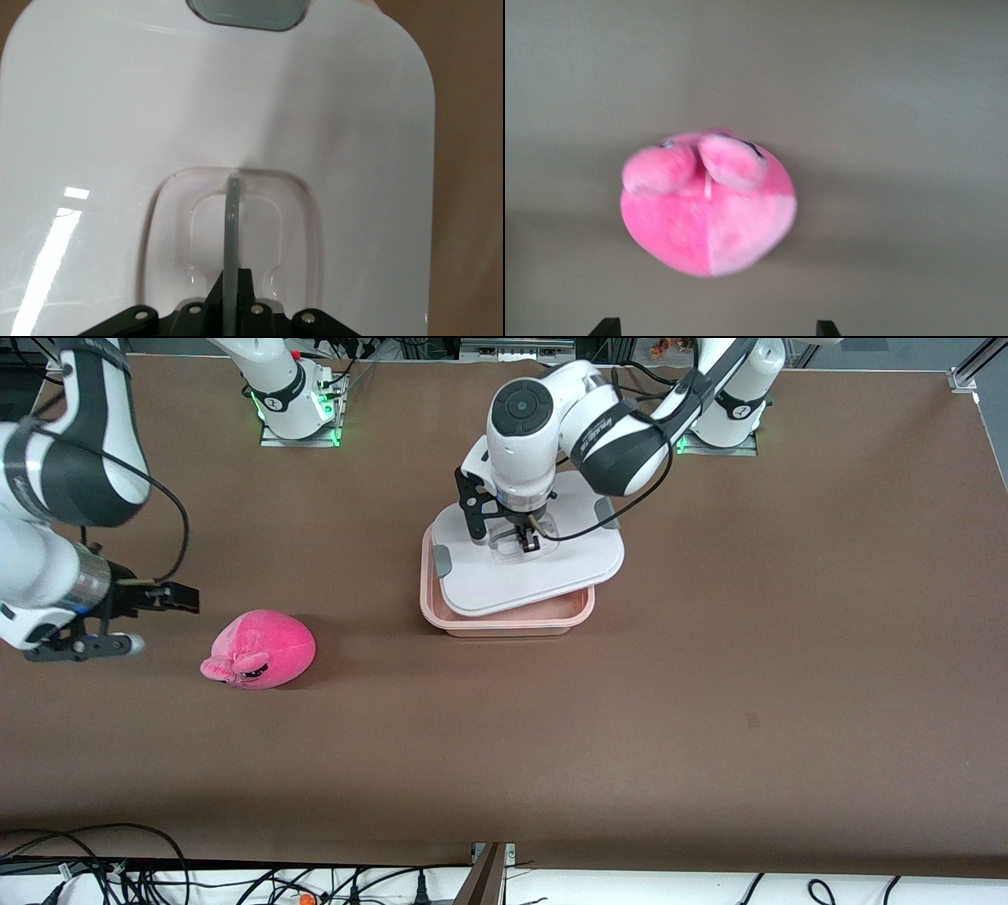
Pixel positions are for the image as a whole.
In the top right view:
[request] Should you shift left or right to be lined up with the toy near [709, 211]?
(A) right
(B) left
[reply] B
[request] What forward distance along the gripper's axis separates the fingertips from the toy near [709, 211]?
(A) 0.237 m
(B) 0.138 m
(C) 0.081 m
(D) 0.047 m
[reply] B
